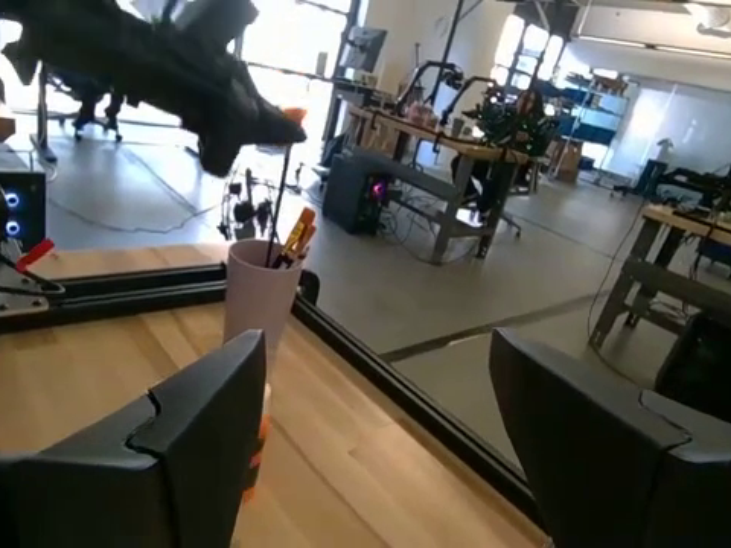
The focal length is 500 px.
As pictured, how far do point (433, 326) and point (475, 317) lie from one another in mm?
348

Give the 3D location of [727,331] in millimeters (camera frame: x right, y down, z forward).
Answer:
(1559, 246, 2186)

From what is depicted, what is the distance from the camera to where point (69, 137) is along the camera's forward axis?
4.065 meters

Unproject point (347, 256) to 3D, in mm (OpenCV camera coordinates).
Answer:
(-116, -114, 3204)

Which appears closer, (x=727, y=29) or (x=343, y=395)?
(x=343, y=395)

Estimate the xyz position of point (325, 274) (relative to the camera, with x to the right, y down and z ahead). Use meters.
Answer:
(-0.236, 0.003, 2.874)

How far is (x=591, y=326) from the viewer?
3064 mm

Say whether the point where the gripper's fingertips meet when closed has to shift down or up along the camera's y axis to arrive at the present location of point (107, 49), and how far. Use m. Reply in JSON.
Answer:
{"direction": "up", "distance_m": 0.166}

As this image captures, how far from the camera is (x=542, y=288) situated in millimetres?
3500

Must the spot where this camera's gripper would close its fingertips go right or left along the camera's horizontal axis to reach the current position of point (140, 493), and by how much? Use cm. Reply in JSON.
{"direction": "left", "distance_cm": 3.0}

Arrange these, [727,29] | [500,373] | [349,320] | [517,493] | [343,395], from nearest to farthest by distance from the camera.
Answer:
[500,373] → [517,493] → [343,395] → [349,320] → [727,29]

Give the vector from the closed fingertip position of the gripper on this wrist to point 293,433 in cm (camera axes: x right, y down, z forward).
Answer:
(-7.3, 13.1, 35.0)

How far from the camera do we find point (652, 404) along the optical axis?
0.243 ft

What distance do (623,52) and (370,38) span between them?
8.876 ft

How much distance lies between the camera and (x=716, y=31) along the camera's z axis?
178.10 inches

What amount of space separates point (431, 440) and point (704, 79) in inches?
217.01

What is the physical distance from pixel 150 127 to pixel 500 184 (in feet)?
10.520

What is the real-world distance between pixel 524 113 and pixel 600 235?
2.154 meters

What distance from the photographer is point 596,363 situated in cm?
261.7

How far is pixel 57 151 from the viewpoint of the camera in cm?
367.3

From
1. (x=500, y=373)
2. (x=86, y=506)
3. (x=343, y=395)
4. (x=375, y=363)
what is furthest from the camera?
(x=375, y=363)

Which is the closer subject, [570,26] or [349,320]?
[349,320]

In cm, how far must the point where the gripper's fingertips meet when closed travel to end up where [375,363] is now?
47.6

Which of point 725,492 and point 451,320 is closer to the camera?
point 725,492

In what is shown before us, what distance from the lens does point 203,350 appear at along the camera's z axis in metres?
0.538

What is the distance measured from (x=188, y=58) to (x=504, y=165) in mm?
3358

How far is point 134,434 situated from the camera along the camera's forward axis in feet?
0.200
